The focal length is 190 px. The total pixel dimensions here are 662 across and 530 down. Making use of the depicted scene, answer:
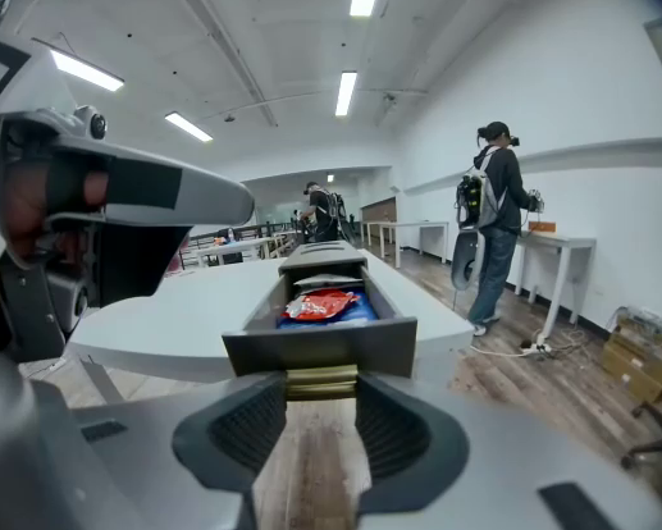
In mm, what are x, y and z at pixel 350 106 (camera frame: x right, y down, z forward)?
(417, -3264, 3404)

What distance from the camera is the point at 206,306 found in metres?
0.31

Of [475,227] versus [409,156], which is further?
[409,156]

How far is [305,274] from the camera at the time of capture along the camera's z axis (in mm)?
252

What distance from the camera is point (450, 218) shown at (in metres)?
2.87

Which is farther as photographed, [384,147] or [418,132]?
[384,147]

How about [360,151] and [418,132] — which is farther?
[360,151]

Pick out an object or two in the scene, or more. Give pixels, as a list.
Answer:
- red packet [324, 309]

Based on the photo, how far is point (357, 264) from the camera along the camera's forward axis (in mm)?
250

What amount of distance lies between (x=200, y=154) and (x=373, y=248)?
4.99 metres

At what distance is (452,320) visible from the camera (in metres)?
0.19

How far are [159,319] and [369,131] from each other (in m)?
5.13

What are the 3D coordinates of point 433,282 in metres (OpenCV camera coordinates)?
(1.341, 0.214, 2.370)

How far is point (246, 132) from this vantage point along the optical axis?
151.85 inches

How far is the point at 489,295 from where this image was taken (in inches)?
45.95

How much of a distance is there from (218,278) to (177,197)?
0.54 m

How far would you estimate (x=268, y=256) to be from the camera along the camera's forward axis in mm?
2643

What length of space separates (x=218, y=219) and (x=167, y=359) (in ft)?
0.67
